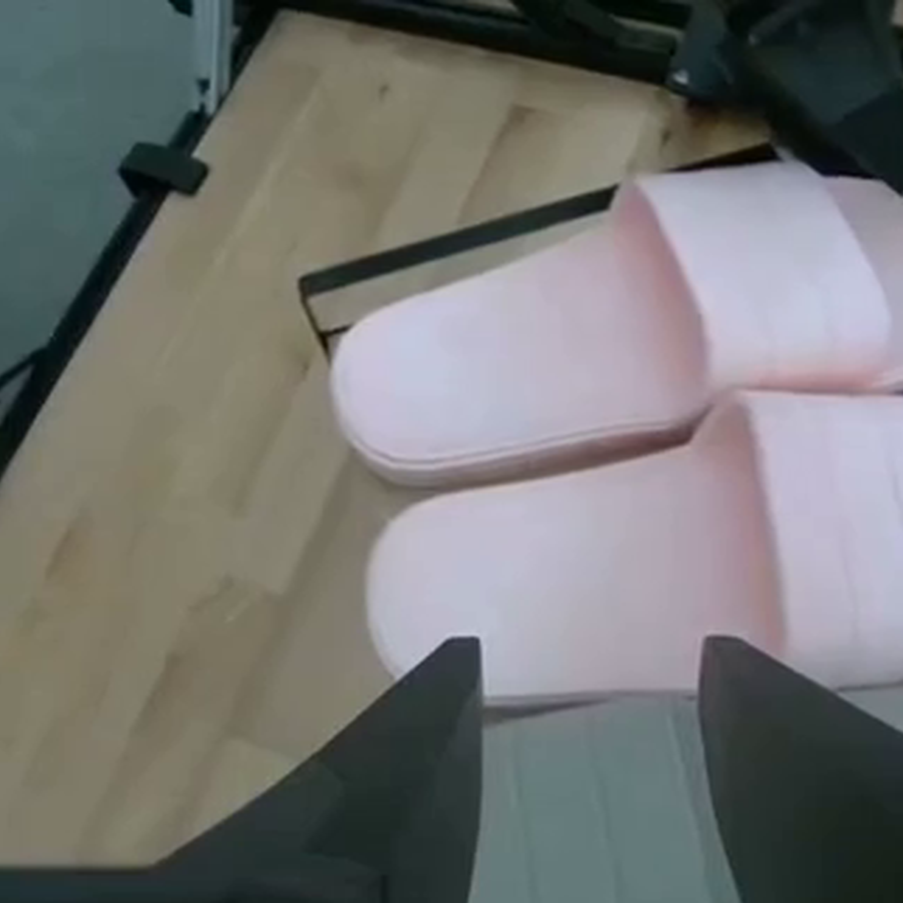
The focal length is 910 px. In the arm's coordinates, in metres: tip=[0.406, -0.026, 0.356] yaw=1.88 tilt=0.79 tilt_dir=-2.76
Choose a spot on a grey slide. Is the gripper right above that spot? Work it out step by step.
Grey slide: at (598, 828)
Spot straight below the gripper: (594, 815)
Offset right in the picture: about 0.001 m
Offset up in the picture: about -0.003 m
Picture right, in the arm's axes = (cos(yaw), sin(yaw)) = (cos(1.88), sin(1.88)) = (-0.304, 0.953)
Picture up, in the arm's axes = (-sin(yaw), cos(yaw)) = (-0.953, -0.304)
Move = offset right * picture right + offset up * picture up = 0.001 * (-0.304, 0.953) + (-0.003) * (-0.953, -0.304) = (0.003, 0.002) m
New position = tip + move = (0.406, -0.026) + (0.003, 0.002) = (0.409, -0.024) m
Length of the move = sqrt(0.003^2 + 0.002^2) = 0.004 m
Lined up (within 0.02 m)? 0.004 < 0.02, so yes
